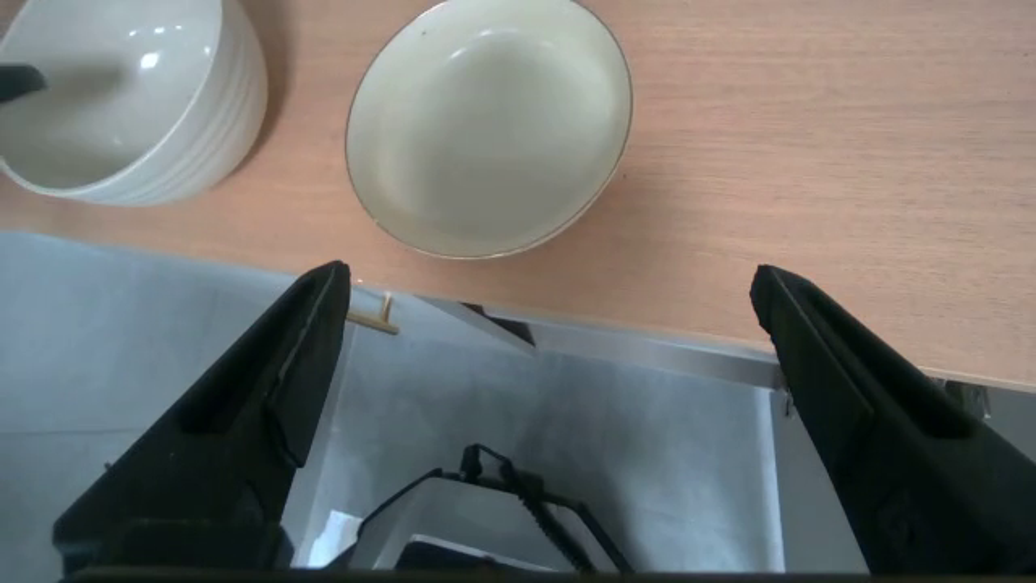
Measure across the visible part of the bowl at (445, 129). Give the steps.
True size: about 13.5 cm
Edges: (347, 129), (628, 129)
Size in the image = 628 - 347 = 281 px
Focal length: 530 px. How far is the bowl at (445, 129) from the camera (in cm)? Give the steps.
Distance from the camera = focal length * true size / size in the image = 530 * 13.5 / 281 = 25.5 cm
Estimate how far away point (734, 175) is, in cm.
22.1
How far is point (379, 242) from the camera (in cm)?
26.5
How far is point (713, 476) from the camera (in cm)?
90.0
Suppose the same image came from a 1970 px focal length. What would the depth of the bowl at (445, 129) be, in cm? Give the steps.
Distance from the camera = focal length * true size / size in the image = 1970 * 13.5 / 281 = 94.6 cm
